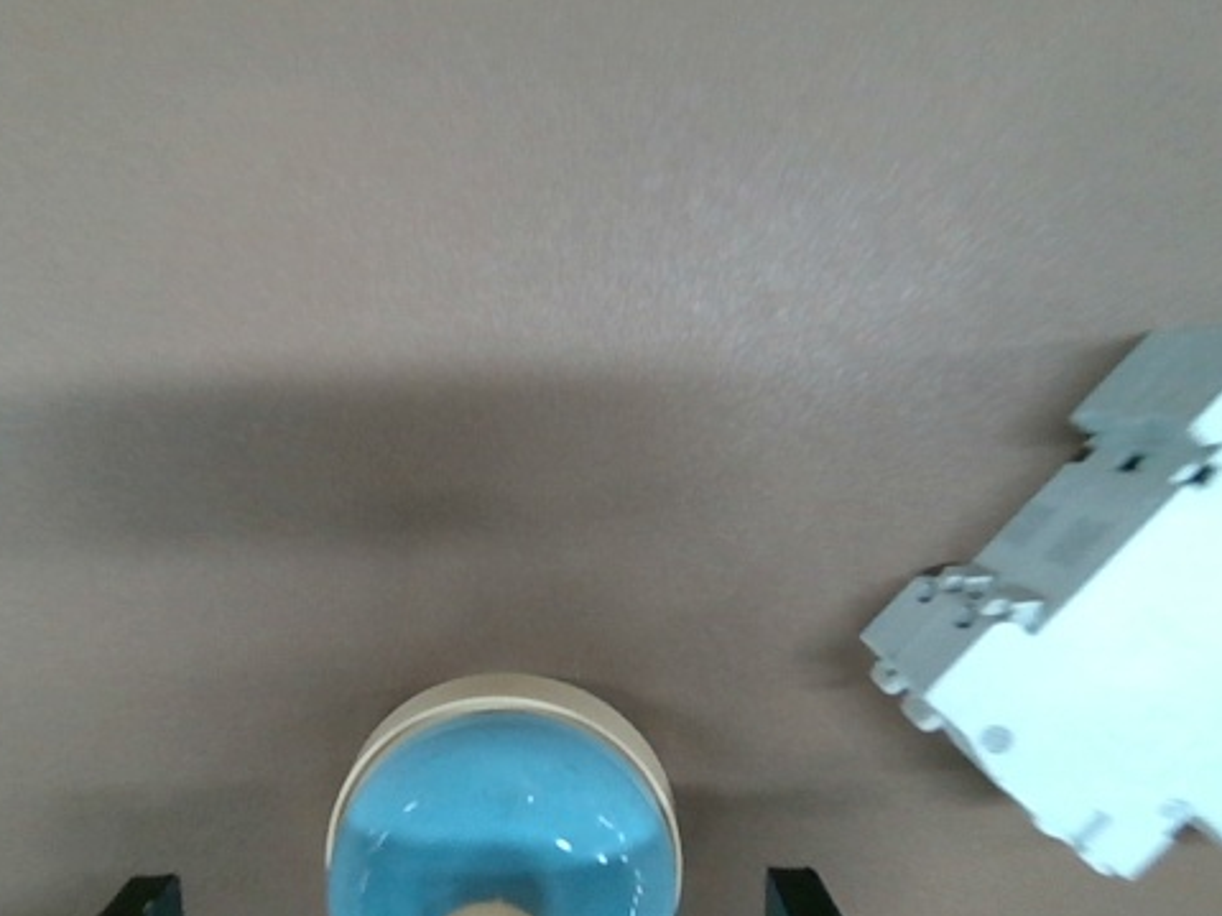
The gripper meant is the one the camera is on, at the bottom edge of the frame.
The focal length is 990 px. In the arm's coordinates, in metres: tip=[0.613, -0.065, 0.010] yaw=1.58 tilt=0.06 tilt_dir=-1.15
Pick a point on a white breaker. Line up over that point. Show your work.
White breaker: pixel (1133, 679)
Where the gripper would land: (473, 889)
Gap right in the image: about 0.097 m
Gap up in the image: about 0.039 m
Image right, in the arm's axes = (cos(yaw), sin(yaw)) = (cos(1.58), sin(1.58)) = (-0.009, 1.000)
Image up, in the arm's axes = (-sin(yaw), cos(yaw)) = (-1.000, -0.009)
Move = gap right * image right + gap up * image up = 0.097 * (-0.009, 1.000) + 0.039 * (-1.000, -0.009) = (-0.040, 0.097) m
Target = tip + move = (0.613, -0.065) + (-0.040, 0.097) = (0.573, 0.032) m
Distance to move = sqrt((-0.040)^2 + 0.097^2) = 0.105 m
Lined up already (within 0.02 m)? 0.105 >= 0.02, so no
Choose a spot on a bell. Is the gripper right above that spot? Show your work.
Bell: pixel (506, 904)
Where the gripper would land: (473, 889)
Gap right in the image: about 0.007 m
Gap up in the image: about 0.006 m
Image right, in the arm's axes = (cos(yaw), sin(yaw)) = (cos(1.58), sin(1.58)) = (-0.009, 1.000)
Image up, in the arm's axes = (-sin(yaw), cos(yaw)) = (-1.000, -0.009)
Move = gap right * image right + gap up * image up = 0.007 * (-0.009, 1.000) + 0.006 * (-1.000, -0.009) = (-0.006, 0.007) m
Target = tip + move = (0.613, -0.065) + (-0.006, 0.007) = (0.607, -0.058) m
Distance to move = sqrt((-0.006)^2 + 0.007^2) = 0.009 m
Lined up (within 0.02 m)? 0.009 < 0.02, so yes
